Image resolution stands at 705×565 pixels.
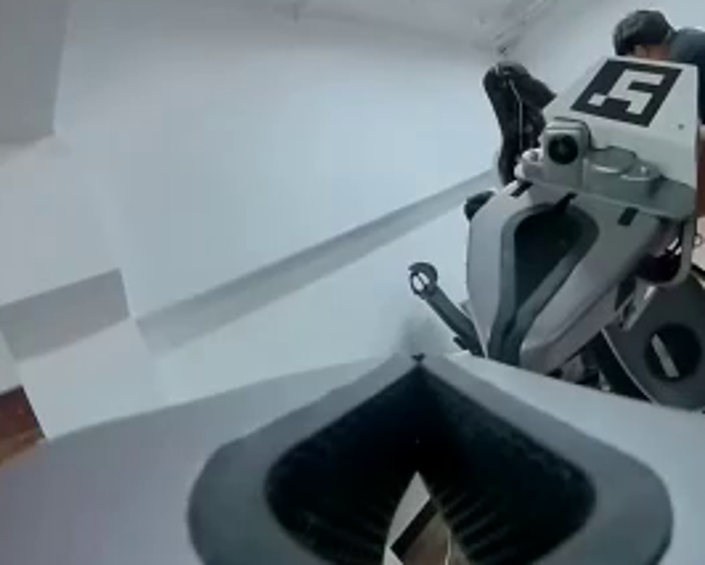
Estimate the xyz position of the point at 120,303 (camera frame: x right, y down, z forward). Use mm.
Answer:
(-457, 59, 779)

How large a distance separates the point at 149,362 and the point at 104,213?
299 millimetres

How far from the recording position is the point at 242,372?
88.8 cm

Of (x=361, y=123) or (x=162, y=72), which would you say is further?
(x=361, y=123)

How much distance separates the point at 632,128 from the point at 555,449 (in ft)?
0.622

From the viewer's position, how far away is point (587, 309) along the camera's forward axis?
0.158 m

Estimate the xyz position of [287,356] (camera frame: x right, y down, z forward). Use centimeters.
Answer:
(-15.0, 17.3, 96.3)

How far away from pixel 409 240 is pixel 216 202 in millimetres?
707

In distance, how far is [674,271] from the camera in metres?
0.187

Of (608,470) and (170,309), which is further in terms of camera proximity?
(170,309)

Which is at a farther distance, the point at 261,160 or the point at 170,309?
the point at 261,160

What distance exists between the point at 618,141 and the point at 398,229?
1.186m

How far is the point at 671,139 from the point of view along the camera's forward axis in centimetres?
15.8

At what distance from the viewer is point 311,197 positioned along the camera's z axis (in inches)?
44.15

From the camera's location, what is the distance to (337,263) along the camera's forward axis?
3.804 ft

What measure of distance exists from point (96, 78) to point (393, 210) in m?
0.959

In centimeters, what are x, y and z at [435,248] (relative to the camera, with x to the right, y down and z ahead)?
(31.1, -12.3, 149.0)

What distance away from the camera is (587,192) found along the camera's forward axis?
0.200 m

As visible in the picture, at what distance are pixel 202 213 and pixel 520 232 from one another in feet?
2.722

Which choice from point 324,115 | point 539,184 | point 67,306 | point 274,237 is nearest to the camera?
point 539,184

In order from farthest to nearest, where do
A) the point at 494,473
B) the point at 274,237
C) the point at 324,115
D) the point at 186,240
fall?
the point at 324,115
the point at 274,237
the point at 186,240
the point at 494,473

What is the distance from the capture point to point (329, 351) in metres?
1.082

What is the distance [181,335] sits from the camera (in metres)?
0.833
